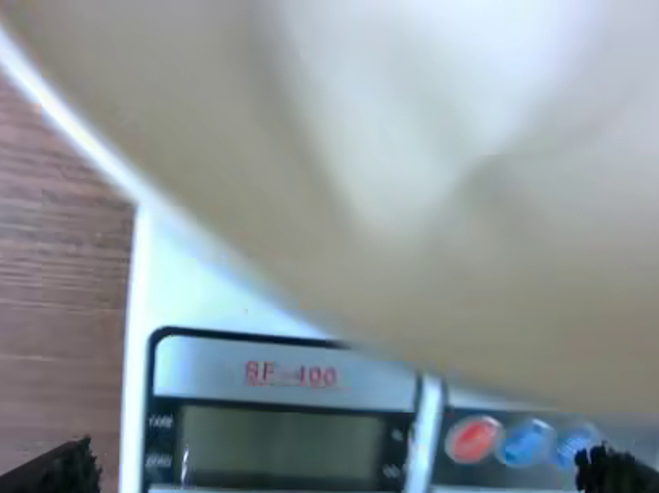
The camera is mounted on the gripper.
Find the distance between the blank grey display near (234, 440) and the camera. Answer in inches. Approximately 5.1 inches.
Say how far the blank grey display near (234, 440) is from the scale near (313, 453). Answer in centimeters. Best guess: 2.0 centimeters.
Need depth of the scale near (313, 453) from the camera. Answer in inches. It's roughly 5.2 inches from the lens.
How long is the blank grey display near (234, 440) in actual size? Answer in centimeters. Roughly 5.0 centimeters.
